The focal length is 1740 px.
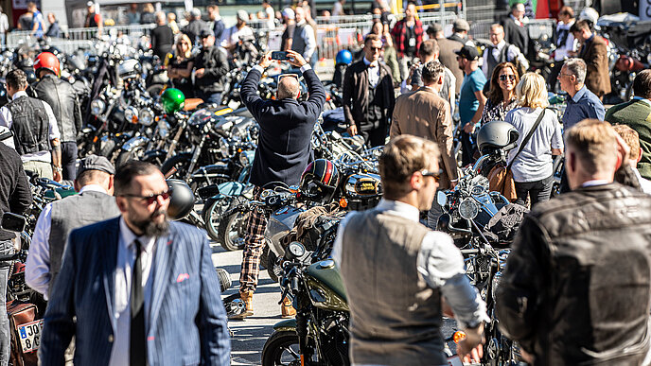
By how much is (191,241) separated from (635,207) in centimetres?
173

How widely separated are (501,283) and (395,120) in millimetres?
9193

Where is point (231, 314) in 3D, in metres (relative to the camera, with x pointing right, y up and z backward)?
(-0.74, -1.04, -13.67)

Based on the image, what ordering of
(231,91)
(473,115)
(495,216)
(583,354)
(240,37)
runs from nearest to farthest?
(583,354), (495,216), (473,115), (231,91), (240,37)

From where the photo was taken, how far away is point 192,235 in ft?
22.5

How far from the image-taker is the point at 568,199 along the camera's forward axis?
629cm

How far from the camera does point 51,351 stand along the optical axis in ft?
21.3

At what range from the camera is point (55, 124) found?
18500mm

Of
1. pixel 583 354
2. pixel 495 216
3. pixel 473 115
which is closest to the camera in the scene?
pixel 583 354

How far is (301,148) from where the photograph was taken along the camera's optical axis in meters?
14.4

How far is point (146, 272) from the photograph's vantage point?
659cm

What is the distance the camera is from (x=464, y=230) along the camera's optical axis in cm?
959

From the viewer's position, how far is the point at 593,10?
3387 centimetres

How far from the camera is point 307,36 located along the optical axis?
3123 cm

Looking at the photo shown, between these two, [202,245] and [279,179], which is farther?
[279,179]

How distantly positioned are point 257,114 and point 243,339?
1978 millimetres

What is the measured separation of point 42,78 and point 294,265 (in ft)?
37.1

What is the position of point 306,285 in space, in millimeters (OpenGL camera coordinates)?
(-110, -579, -9836)

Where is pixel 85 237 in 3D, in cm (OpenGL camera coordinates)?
(-92, -21, -666)

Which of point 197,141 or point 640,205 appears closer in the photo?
point 640,205

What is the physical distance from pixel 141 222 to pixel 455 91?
16.0 metres

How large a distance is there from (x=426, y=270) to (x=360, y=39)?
111 feet
